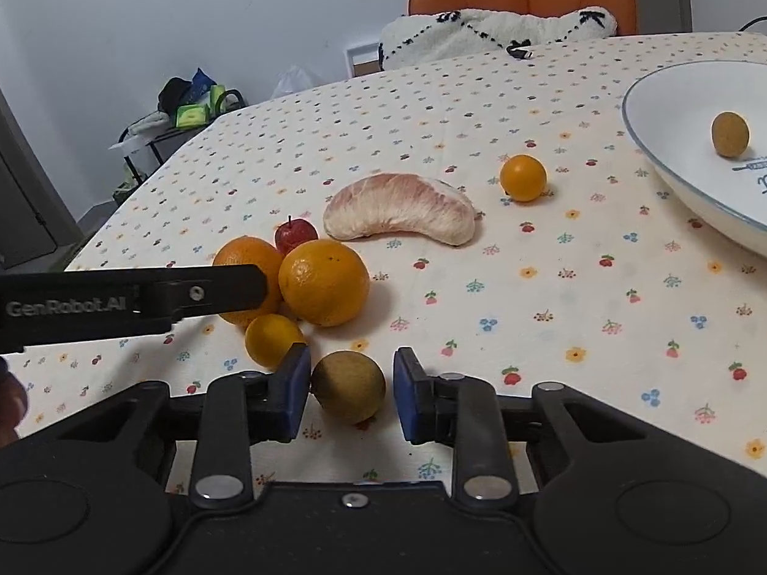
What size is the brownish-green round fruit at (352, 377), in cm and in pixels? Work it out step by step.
Real size ≈ 2.2 cm
Edge pixels: (331, 415), (365, 355)
Size in pixels = √((365 − 331)² + (415 − 355)²) = 69 px
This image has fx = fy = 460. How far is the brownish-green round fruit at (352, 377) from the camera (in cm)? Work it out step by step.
Distance from the camera = focal length × real size ÷ size in pixels = 460 × 2.2 ÷ 69 = 14.7 cm
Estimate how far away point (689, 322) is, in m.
0.14
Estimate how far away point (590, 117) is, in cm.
28.6
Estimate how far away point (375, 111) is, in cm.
41.7
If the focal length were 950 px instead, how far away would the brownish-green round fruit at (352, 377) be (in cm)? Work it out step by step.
Distance from the camera = focal length × real size ÷ size in pixels = 950 × 2.2 ÷ 69 = 30.3 cm
